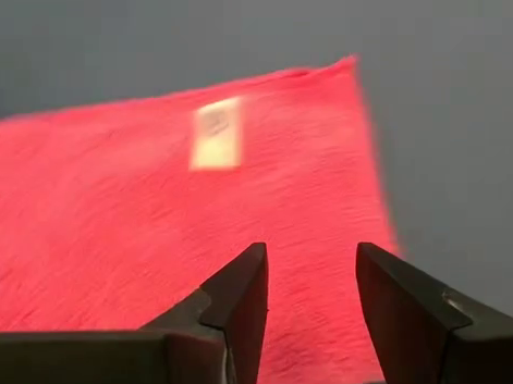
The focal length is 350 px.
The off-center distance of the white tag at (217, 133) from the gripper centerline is 4.3 cm to the left.
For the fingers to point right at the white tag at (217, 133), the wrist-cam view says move up.
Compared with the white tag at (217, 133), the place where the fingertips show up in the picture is lower.
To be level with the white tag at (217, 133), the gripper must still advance 8.9 cm.
